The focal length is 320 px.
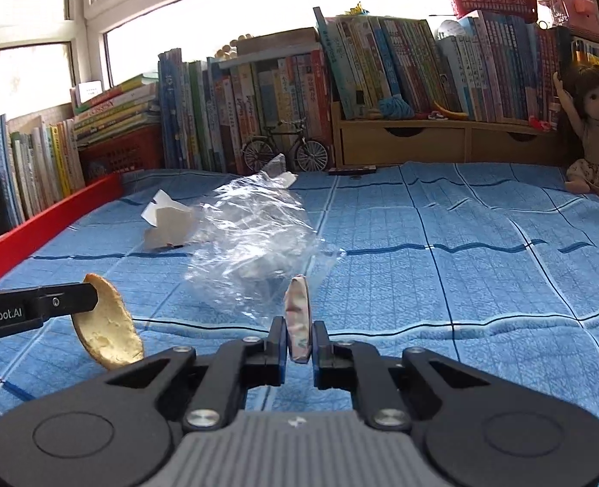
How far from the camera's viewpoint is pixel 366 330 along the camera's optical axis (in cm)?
20.2

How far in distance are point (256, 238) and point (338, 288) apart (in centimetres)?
7.4

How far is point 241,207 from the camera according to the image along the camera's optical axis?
0.249m

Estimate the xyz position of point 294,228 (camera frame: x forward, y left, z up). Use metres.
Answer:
(0.253, 0.004, 0.012)

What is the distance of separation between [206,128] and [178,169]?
10.3 centimetres

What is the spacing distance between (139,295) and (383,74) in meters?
0.577

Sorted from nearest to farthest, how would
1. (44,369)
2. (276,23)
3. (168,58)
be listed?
1. (44,369)
2. (168,58)
3. (276,23)

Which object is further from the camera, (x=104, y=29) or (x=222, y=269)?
(x=104, y=29)

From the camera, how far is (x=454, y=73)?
51.4 cm

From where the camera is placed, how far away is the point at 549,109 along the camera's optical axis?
0.463 metres

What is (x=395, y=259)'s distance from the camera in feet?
0.906

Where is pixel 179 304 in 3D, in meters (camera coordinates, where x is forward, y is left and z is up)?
(0.248, 0.098, -0.049)

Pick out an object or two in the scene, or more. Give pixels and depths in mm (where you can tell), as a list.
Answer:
- crumpled clear plastic bag [254,232]
- red box wall [43,226]: 441 mm
- peel [106,329]
- small folded paper wrapper [298,306]: 125 mm
- folded white paper [169,227]: 353 mm

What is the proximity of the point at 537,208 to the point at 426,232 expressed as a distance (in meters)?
0.181

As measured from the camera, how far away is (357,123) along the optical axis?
0.571 meters

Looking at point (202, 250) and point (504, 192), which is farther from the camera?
point (504, 192)

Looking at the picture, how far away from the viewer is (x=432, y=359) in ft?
0.260

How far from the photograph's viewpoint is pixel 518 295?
0.671ft
